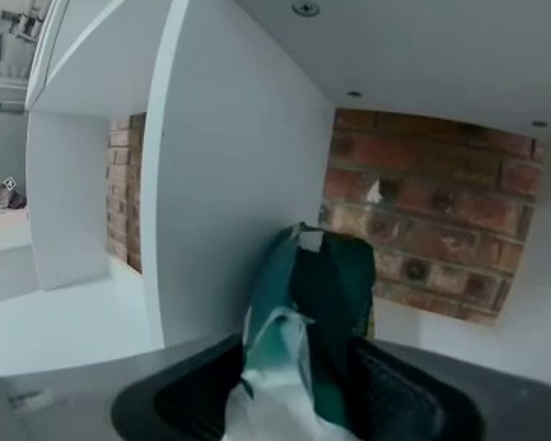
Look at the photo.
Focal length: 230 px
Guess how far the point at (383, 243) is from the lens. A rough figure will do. 348mm
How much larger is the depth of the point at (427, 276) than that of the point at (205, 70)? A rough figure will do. 222mm
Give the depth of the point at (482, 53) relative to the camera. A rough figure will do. 84mm
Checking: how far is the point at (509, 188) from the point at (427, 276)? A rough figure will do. 189mm
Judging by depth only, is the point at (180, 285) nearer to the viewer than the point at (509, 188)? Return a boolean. true
